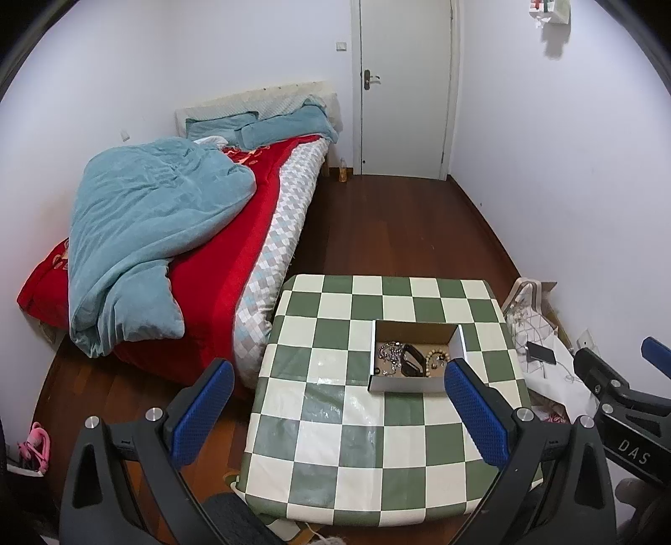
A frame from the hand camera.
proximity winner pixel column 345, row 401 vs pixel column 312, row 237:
Pixel column 345, row 401
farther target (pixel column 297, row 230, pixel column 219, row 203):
Pixel column 297, row 230
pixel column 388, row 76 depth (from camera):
1.581m
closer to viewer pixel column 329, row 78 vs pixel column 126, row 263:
Pixel column 126, row 263
